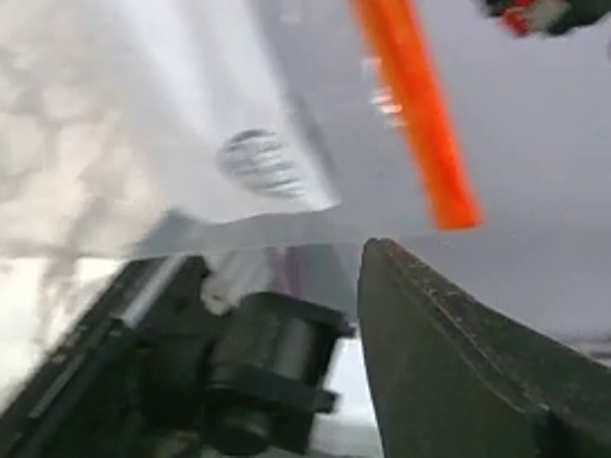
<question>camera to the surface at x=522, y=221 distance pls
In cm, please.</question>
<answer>79 cm</answer>
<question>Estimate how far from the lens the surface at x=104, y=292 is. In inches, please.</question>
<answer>23 in</answer>
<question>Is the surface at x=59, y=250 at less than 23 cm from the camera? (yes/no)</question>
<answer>no</answer>
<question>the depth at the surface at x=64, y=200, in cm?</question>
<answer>55 cm</answer>
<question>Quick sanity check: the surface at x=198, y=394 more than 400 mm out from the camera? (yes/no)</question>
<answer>yes</answer>
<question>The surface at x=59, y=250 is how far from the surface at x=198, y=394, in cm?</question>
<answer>12 cm</answer>
